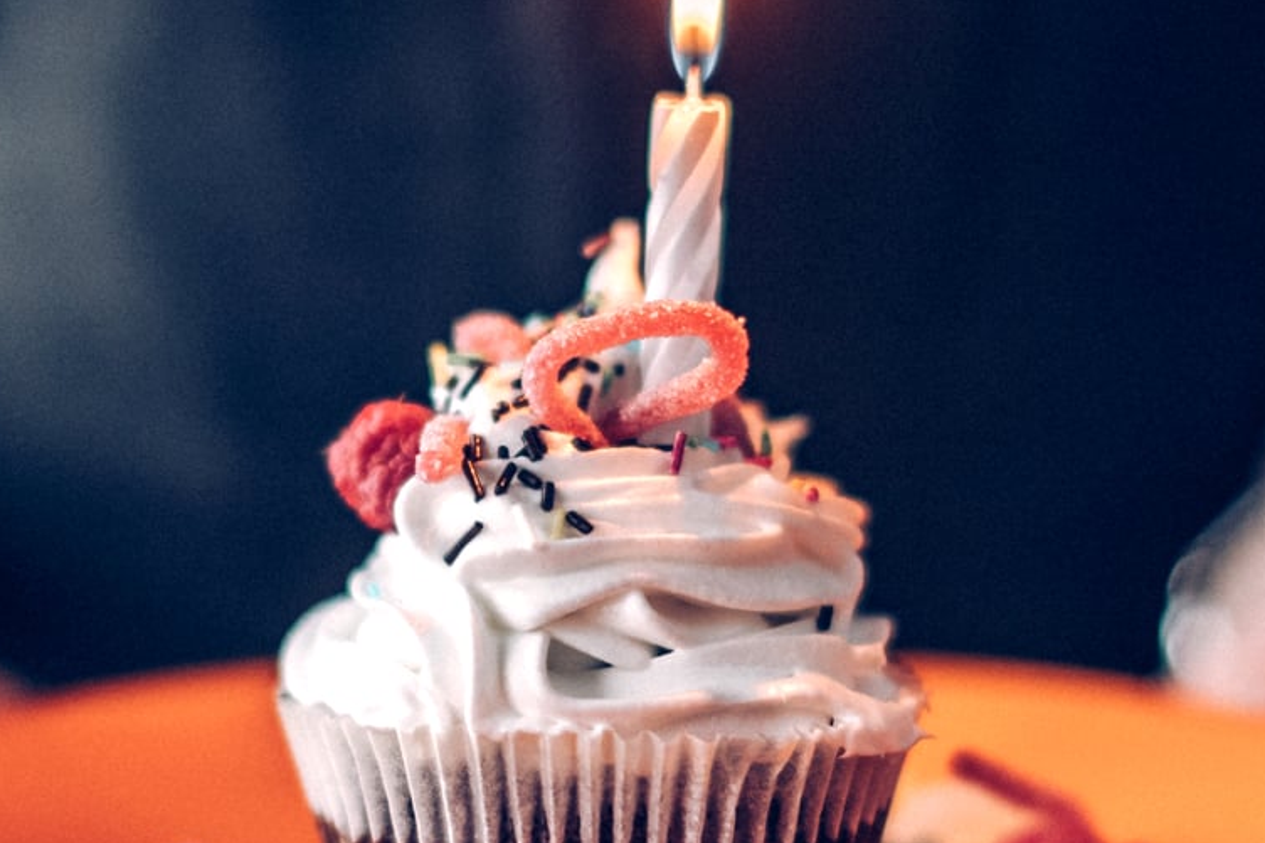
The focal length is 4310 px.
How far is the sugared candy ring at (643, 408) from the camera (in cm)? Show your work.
Edge pixels: (526, 393), (748, 341)
Real size ~ 2.4 cm
Size in pixels = sqrt((748 - 526)**2 + (393 - 341)**2) = 228 px
Depth = focal length * real size / size in pixels = 4310 * 2.4 / 228 = 45.4 cm
